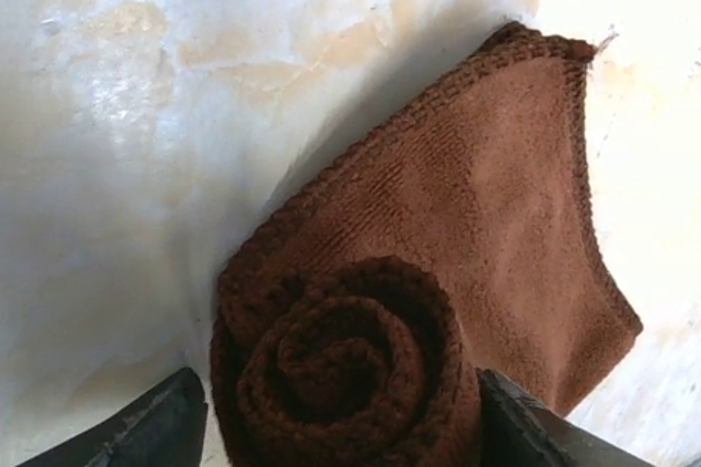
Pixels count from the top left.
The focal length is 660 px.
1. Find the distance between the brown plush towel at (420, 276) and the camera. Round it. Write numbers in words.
thirteen centimetres
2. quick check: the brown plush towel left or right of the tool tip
right
